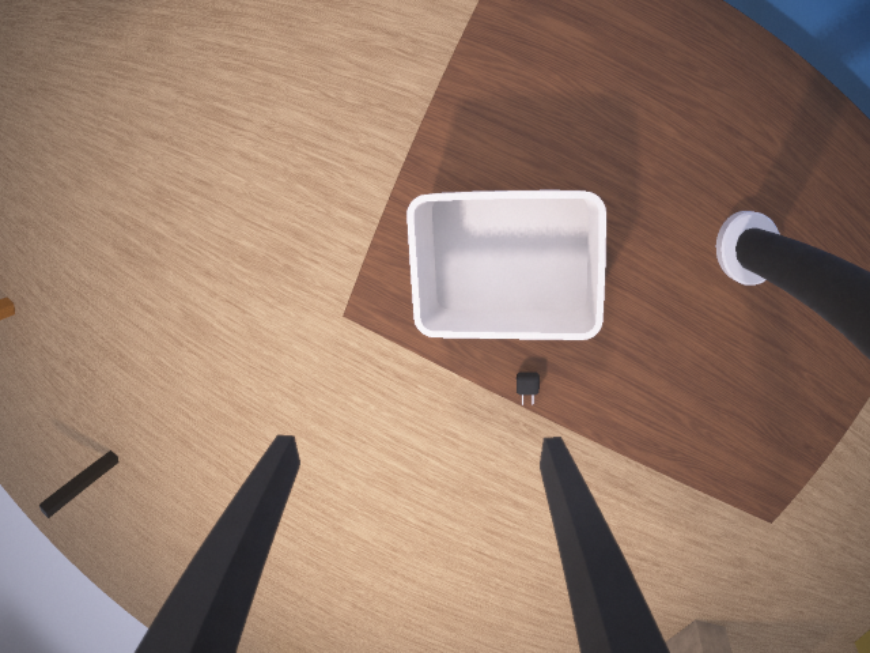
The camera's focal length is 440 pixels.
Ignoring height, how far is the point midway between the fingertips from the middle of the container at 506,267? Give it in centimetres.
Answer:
about 2 cm
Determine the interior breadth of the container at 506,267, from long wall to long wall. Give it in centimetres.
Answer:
about 14 cm
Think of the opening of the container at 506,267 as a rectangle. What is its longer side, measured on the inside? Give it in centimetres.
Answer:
about 18 cm
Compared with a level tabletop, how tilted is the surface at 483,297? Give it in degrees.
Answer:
about 0 deg
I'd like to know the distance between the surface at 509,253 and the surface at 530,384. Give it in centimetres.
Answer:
about 16 cm
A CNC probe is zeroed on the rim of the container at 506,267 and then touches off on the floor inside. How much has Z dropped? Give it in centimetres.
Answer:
about 8 cm
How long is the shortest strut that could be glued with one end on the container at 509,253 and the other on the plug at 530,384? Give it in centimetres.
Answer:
about 8 cm
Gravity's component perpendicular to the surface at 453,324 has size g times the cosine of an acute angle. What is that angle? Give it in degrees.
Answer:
about 90 deg
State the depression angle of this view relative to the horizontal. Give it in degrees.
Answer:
about 68 deg
